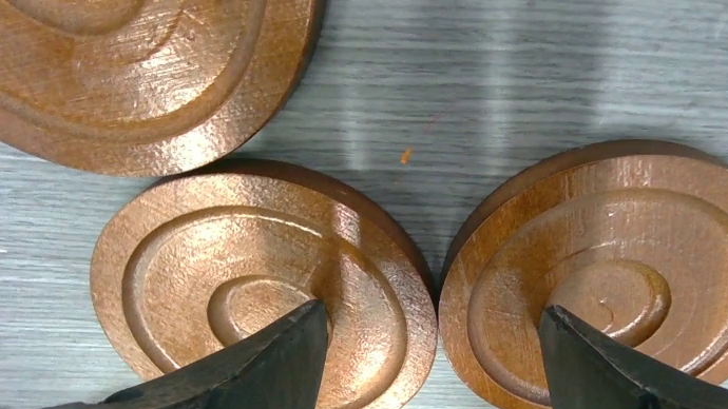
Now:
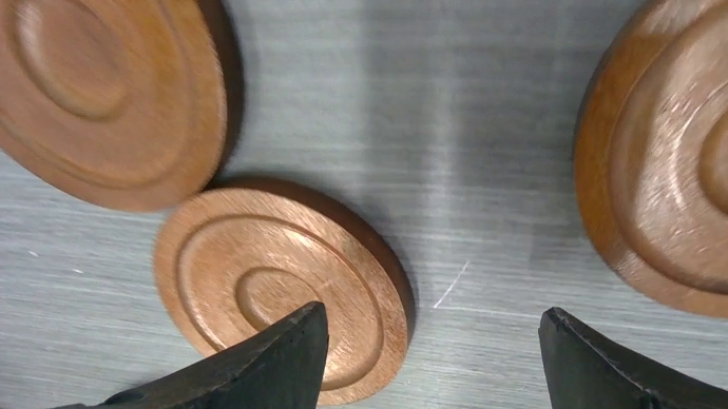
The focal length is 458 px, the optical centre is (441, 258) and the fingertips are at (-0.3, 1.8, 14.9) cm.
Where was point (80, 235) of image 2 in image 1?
[10, 194]
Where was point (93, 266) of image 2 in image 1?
[28, 241]
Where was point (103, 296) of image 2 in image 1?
[41, 286]
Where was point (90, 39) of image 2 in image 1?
out of view
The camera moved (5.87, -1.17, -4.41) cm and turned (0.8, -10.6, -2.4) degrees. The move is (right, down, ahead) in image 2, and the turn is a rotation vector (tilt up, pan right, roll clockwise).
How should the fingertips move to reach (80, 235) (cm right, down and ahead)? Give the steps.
In image 1: (10, 194)
Lens distortion: small
Without the rotation = (10, 194) rotated by (-0.8, 10.6, 2.4) degrees = (150, 195)
Parallax in x = 150 - 80 = 70 px
Pixels from centre = 150 - 441 = -291 px
Depth = (focal length · move right - pixels from centre · move ahead) / parallax = (458 · 5.87 - (-291) · (-4.41)) / 70 = (2688.46 - 1283.31) / 70 = 1405.15 / 70 = 20.1 cm
Right of the camera ≈ -16.1 cm
Down from the camera ≈ -1.0 cm
From the fingertips = (right, down, depth) - fingertips = (-16.1, -1.0, 20.1) - (-0.3, 1.8, 14.9) = (-15.8, -2.8, 5.2) cm
Is that point where the fingertips would close? no
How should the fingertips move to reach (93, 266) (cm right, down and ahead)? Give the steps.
In image 1: (28, 241)
Lens distortion: small
Without the rotation = (28, 241) rotated by (-0.8, 10.6, 2.4) degrees = (162, 236)
Parallax in x = 162 - 93 = 69 px
Pixels from centre = 162 - 441 = -279 px
Depth = (focal length · move right - pixels from centre · move ahead) / parallax = (458 · 5.87 - (-279) · (-4.41)) / 69 = (2688.46 - 1230.39) / 69 = 1458.07 / 69 = 21.1 cm
Right of the camera ≈ -16.3 cm
Down from the camera ≈ 0.3 cm
From the fingertips = (right, down, depth) - fingertips = (-16.3, 0.3, 21.1) - (-0.3, 1.8, 14.9) = (-16.0, -1.5, 6.2) cm
Is that point where the fingertips would close? no
